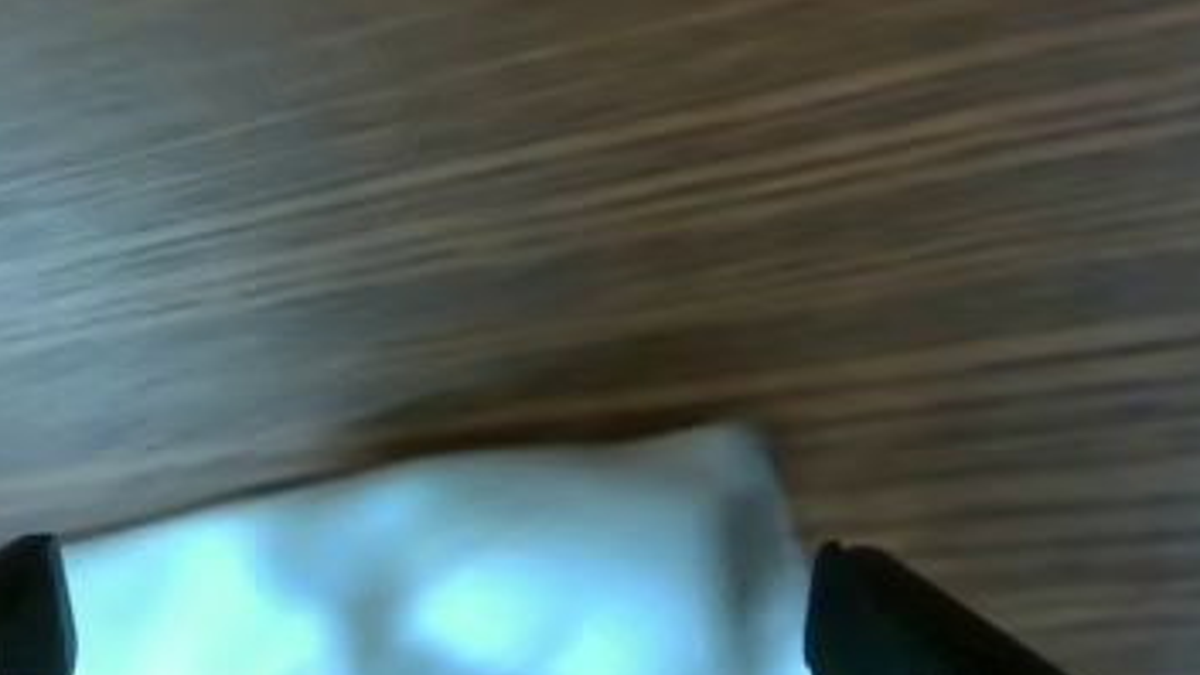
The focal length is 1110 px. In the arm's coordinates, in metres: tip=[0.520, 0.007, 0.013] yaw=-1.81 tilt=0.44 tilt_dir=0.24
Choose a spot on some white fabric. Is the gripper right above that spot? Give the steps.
White fabric: pixel (461, 628)
Where the gripper would land: (504, 513)
Error right in the picture ≈ -0.004 m
Error up in the picture ≈ -0.012 m
Picture right, in the arm's axes = (cos(yaw), sin(yaw)) = (cos(-1.81), sin(-1.81)) = (-0.237, -0.972)
Picture up, in the arm's axes = (-sin(yaw), cos(yaw)) = (0.972, -0.237)
Move = error right · picture right + error up · picture up = -0.004 · (-0.237, -0.972) + (-0.012) · (0.972, -0.237) = (-0.011, 0.007) m
Goal = tip + move = (0.520, 0.007) + (-0.011, 0.007) = (0.509, 0.014) m
Length of the move = √((-0.011)² + 0.007²) = 0.013 m
Lined up (within 0.02 m)? 0.013 < 0.02, so yes
